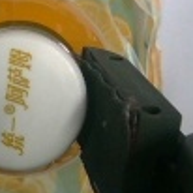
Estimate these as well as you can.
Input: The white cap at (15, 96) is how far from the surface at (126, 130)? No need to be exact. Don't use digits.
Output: twenty-six millimetres
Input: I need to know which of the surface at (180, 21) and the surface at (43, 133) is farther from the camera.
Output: the surface at (180, 21)
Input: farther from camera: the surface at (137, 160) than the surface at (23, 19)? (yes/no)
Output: no
